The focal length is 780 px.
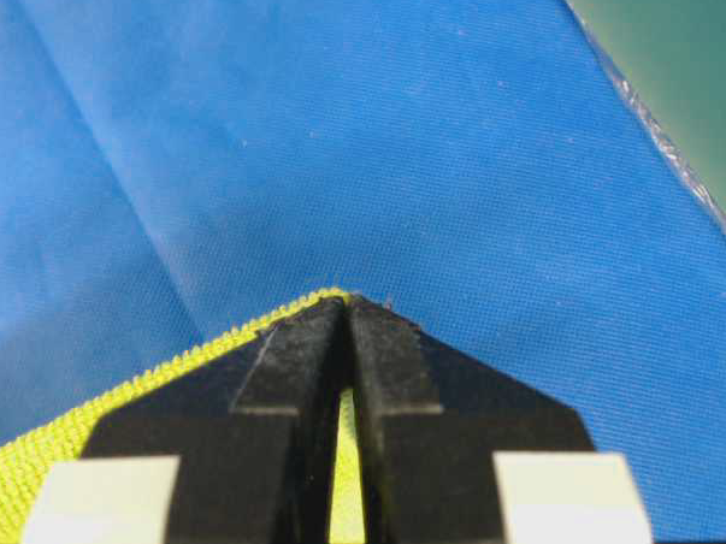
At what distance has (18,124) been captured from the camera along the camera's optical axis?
265 mm

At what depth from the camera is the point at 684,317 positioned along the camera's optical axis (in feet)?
0.805

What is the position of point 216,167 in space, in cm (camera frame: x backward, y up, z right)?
(-26.1, 3.5, -4.9)

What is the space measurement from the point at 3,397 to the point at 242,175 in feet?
0.334

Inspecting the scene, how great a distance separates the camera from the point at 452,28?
0.279 metres

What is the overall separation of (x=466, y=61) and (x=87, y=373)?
163 mm

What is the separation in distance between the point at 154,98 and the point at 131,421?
0.680ft

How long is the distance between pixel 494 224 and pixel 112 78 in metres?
0.140

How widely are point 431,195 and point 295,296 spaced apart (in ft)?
0.183

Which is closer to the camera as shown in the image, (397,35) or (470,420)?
(470,420)

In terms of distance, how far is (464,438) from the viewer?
0.080 m

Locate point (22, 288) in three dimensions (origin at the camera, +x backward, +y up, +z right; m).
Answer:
(-0.247, -0.005, -0.108)

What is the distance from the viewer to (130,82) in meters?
0.271

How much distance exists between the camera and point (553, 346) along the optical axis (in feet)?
0.795

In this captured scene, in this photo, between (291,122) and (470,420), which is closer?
(470,420)

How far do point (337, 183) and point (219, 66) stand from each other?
0.200 ft

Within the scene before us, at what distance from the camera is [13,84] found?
270 mm

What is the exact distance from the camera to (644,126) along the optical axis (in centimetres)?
26.8

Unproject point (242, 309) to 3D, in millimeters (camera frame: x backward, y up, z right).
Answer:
(-246, -12, -38)

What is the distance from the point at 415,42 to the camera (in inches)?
10.89

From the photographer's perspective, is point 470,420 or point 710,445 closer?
point 470,420
